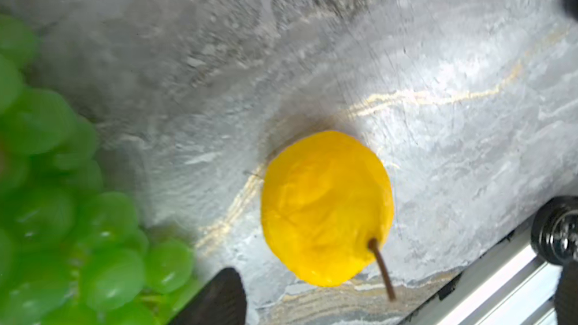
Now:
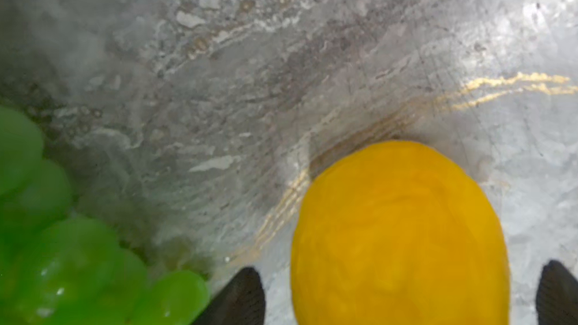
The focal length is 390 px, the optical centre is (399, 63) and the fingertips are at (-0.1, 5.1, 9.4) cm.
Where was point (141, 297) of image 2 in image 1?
[146, 256]
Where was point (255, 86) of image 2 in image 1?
[234, 103]
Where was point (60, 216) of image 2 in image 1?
[100, 192]
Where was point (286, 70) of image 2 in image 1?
[254, 92]
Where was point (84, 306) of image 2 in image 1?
[118, 247]
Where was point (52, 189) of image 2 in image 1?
[94, 176]
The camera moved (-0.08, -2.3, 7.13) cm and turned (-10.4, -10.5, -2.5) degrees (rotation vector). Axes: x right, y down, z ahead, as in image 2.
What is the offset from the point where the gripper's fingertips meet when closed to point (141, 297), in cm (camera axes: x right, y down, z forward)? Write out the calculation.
Match in image 1: (146, 256)
Lens distortion: small
Without the rotation = (146, 256) rotated by (10.4, 10.5, 2.5) degrees = (244, 153)
Parallax in y = 153 − 297 = -144 px
Pixels from centre = 153 − 63 = 90 px
Depth = (focal length × move down − pixels from centre × move ahead) ÷ parallax = (390 × (-2.3) − 90 × 7.13) ÷ (-144) = (-897 − 641.7) ÷ (-144) = -1538.7 ÷ (-144) = 10.7 cm
Right of the camera ≈ -7.1 cm
Down from the camera ≈ 6.0 cm
From the fingertips = (right, down, depth) − fingertips = (-7.1, 6.0, 10.7) − (-0.1, 5.1, 9.4) = (-7.0, 0.9, 1.3) cm
Would closing now pinch that exact spot? no
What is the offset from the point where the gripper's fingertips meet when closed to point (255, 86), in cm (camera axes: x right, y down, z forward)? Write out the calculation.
Match in image 1: (234, 103)
Lens distortion: small
Without the rotation = (234, 103) rotated by (10.4, 10.5, 2.5) degrees = (313, 26)
Parallax in y = 26 − 86 = -60 px
Pixels from centre = 26 − 63 = -37 px
Depth = (focal length × move down − pixels from centre × move ahead) ÷ parallax = (390 × (-2.3) − (-37) × 7.13) ÷ (-60) = (-897 − (-263.81)) ÷ (-60) = -633.19 ÷ (-60) = 10.6 cm
Right of the camera = (x − centre x) × depth ÷ focal length = (255 − 399) × 10.6 ÷ 390 = -3.9 cm
Down from the camera = (y − centre y) × depth ÷ focal length = (86 − 63) × 10.6 ÷ 390 = 0.6 cm
From the fingertips = (right, down, depth) − fingertips = (-3.9, 0.6, 10.6) − (-0.1, 5.1, 9.4) = (-3.8, -4.5, 1.2) cm
Would closing now pinch that exact spot? no
